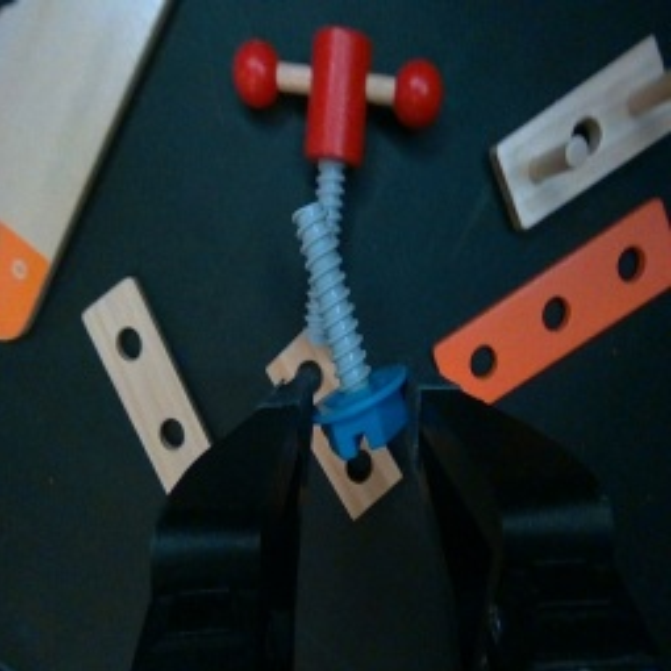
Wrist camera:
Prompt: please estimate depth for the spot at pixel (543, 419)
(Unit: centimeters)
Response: 17.0 cm

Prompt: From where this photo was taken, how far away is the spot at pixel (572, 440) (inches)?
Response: 6.7 in

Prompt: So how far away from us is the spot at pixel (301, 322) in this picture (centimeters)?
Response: 16.9 cm

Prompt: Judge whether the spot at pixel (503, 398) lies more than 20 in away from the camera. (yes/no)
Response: no

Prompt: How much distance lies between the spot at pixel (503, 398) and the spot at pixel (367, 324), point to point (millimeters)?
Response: 61 mm

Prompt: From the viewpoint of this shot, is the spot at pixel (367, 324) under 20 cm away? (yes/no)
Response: yes

